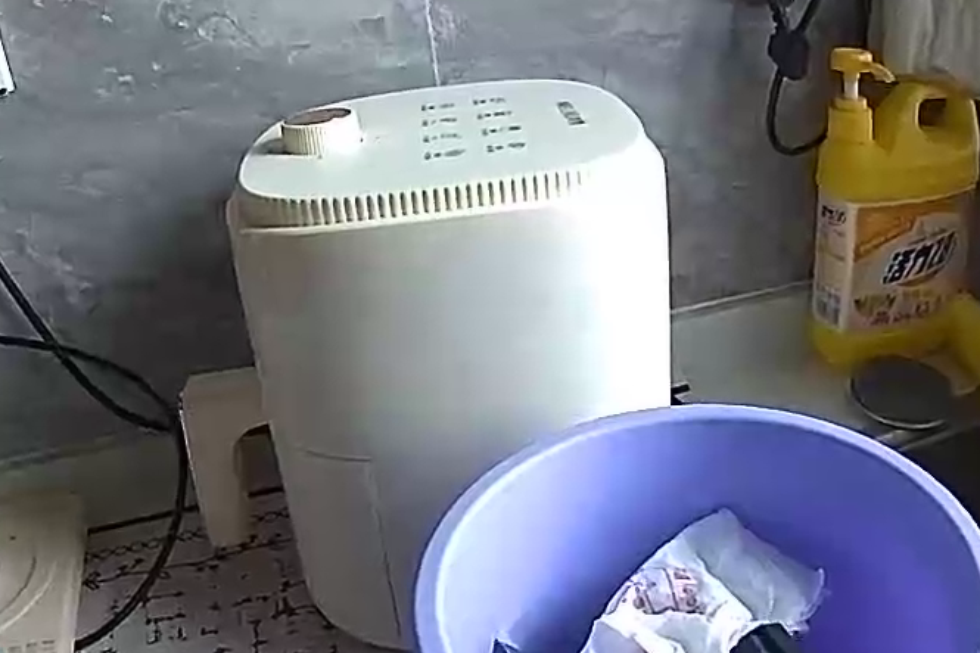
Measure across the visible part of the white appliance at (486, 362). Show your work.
Real span ≈ 19.1 cm
Edges: (254, 366), (669, 360)
Apparent span = √((669 − 254)² + (366 − 360)²) = 415 px
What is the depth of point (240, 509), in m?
0.54
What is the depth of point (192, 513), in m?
0.62
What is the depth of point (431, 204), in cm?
34.6
